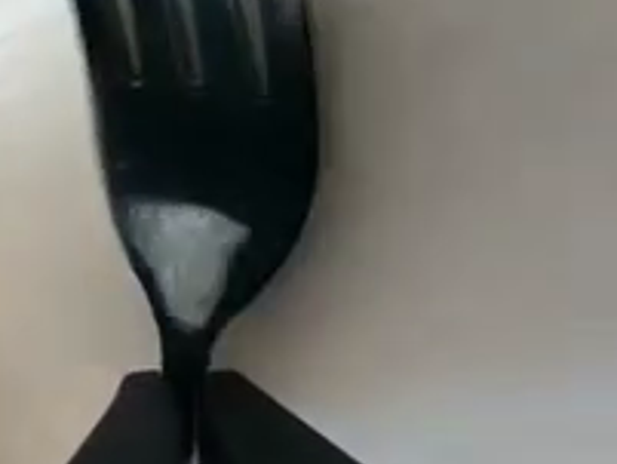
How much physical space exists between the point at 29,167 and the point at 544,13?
5.1cm

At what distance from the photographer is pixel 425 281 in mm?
94

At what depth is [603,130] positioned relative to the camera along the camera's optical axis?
0.083 metres

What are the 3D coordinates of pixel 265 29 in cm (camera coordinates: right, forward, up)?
(-0.4, 8.6, 1.7)

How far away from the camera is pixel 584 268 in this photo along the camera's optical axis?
0.089 metres

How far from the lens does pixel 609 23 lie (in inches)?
3.11

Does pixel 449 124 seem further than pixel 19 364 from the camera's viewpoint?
No

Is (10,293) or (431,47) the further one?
(10,293)

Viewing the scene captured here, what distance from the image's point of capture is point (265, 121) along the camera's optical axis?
8.9 centimetres

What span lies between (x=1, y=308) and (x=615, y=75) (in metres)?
0.067

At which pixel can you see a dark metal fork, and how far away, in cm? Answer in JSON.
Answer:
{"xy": [170, 16], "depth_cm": 8.7}

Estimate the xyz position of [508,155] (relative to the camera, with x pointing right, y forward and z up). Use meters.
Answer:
(0.015, 0.086, 0.006)

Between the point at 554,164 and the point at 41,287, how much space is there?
0.177 ft

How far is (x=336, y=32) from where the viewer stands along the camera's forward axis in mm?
84

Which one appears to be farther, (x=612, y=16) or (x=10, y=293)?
(x=10, y=293)

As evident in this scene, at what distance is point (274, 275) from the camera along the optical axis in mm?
97

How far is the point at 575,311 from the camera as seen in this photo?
0.092 metres
